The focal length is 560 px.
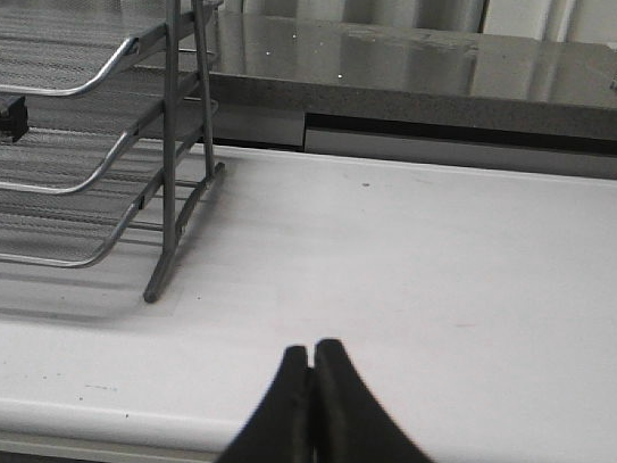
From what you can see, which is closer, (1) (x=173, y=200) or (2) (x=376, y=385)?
(2) (x=376, y=385)

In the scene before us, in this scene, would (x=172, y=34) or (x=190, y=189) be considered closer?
(x=172, y=34)

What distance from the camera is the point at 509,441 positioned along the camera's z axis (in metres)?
0.34

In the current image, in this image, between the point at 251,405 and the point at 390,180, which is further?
the point at 390,180

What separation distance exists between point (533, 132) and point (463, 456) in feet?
1.64

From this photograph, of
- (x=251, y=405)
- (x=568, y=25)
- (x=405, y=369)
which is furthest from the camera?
(x=568, y=25)

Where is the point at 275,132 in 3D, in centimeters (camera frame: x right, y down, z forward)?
(-4.4, -13.1, 74.0)

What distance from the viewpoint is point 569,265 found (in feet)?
1.75

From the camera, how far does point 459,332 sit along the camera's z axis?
0.43 m

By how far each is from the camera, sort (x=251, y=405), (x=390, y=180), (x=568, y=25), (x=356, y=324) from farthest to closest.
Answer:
(x=568, y=25) → (x=390, y=180) → (x=356, y=324) → (x=251, y=405)

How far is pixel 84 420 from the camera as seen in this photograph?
33.4 centimetres

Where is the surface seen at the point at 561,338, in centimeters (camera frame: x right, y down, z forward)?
(19.5, 8.2, 43.4)

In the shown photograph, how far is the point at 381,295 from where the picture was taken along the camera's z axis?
466 mm

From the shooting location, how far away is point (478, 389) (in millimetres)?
376

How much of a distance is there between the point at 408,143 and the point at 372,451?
68.8cm

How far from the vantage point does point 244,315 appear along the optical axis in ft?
1.40

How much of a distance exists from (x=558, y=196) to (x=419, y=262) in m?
0.27

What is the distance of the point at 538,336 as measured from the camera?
0.43 meters

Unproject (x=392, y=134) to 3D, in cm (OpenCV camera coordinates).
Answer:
(11.1, -12.8, 74.2)

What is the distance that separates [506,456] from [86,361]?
0.884 ft

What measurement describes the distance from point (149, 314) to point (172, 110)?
0.16 m

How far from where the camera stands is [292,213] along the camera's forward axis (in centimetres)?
58.7

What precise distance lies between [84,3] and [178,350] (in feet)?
1.54
